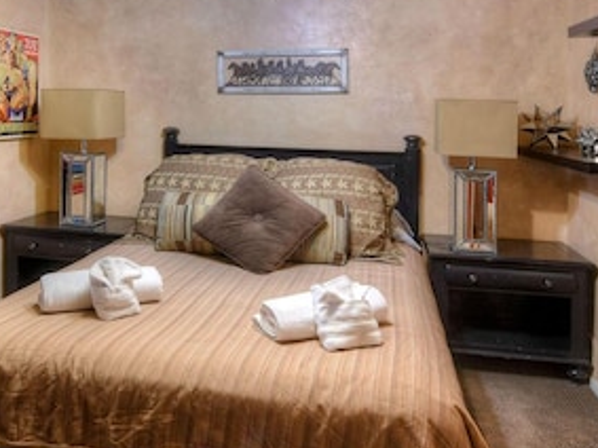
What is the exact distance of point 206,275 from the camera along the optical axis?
9.70 ft

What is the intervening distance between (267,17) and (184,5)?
1.80 feet

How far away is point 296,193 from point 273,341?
1.54 meters

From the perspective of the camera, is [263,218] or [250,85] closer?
[263,218]

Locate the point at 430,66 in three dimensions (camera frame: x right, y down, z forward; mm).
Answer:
(759, -927, 4101)

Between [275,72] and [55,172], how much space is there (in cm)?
168

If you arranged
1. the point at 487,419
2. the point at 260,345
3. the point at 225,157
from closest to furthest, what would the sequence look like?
1. the point at 260,345
2. the point at 487,419
3. the point at 225,157

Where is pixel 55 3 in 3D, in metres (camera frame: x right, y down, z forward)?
(-1.64, -1.48, 4.43)

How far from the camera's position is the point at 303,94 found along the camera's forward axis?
4.23m

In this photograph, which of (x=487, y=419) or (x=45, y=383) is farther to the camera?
(x=487, y=419)

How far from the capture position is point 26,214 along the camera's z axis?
4.30 metres

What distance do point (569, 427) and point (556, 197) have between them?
147cm

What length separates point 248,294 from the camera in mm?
2681

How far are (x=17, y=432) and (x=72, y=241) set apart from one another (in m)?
2.08

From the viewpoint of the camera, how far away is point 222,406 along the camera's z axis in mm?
1820

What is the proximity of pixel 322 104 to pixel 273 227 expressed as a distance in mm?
1287

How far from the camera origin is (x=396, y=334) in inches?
87.8

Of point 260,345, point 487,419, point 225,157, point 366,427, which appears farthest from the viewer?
point 225,157

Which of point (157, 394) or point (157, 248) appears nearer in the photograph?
point (157, 394)

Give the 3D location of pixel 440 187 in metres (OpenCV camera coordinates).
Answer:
(0.84, -0.22, 4.17)

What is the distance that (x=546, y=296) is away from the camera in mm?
3811

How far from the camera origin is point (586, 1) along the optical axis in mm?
3682

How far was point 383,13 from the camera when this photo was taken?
4.11 m
